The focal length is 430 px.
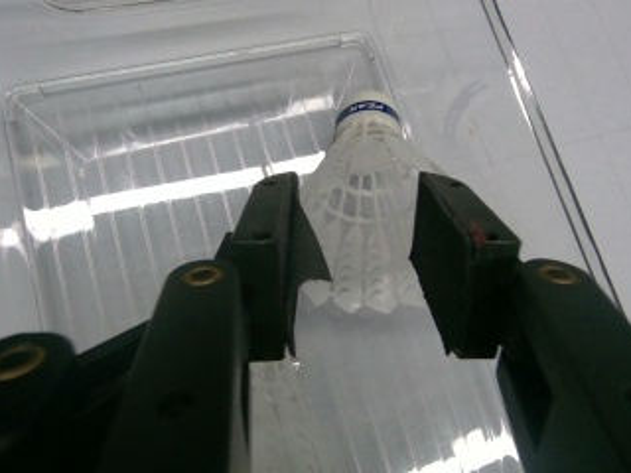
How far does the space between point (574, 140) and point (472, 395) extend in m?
0.128

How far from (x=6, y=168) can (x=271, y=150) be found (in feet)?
0.317

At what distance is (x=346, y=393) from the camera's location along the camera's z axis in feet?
0.513

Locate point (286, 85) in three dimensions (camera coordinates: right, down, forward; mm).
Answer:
(-12, -64, 182)

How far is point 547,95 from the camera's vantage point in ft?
0.653

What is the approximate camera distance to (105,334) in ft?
0.497

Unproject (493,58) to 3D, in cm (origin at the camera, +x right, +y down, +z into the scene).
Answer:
(8.6, -8.6, 20.0)

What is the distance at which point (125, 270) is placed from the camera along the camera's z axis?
0.515ft

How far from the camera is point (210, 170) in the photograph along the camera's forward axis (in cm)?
17.0

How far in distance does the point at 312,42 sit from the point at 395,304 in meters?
0.120

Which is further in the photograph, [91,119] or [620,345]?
[91,119]

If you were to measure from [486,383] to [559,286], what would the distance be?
0.107 metres

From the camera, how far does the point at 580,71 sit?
0.673 feet

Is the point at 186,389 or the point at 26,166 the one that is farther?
the point at 26,166

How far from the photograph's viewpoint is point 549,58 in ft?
0.671

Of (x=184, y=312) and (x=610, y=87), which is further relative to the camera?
(x=610, y=87)

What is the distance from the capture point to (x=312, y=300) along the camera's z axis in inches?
6.39

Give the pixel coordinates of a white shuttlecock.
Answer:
[359,198]
